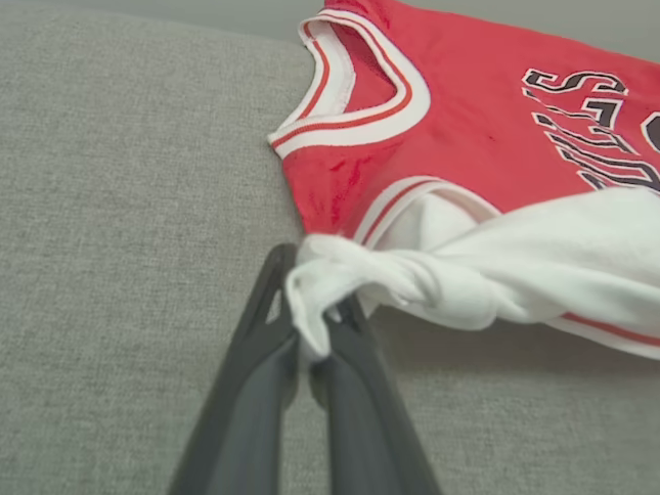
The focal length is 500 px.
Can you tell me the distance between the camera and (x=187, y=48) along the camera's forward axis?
0.263 metres

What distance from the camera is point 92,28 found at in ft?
0.847

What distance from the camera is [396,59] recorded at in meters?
0.285

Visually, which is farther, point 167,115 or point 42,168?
point 167,115

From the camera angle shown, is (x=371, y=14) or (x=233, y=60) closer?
(x=233, y=60)

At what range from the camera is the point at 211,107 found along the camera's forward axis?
228 millimetres

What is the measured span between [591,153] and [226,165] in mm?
192

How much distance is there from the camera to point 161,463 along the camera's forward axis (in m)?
0.132

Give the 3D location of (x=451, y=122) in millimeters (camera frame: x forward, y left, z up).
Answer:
(255, -61, 64)

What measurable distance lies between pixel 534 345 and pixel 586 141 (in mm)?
149

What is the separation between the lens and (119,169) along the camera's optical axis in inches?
7.46

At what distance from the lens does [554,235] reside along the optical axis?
133mm

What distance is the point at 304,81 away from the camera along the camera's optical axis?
0.263 meters

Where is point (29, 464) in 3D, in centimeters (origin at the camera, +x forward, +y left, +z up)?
(12.3, 7.8, -5.7)

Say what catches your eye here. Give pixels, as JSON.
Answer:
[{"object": "bunched white sleeve", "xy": [550, 267]}]

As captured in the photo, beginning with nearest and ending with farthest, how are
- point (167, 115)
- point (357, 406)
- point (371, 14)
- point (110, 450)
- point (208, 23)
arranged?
1. point (357, 406)
2. point (110, 450)
3. point (167, 115)
4. point (371, 14)
5. point (208, 23)

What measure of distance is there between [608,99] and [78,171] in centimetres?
31.0

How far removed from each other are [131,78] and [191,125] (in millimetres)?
46
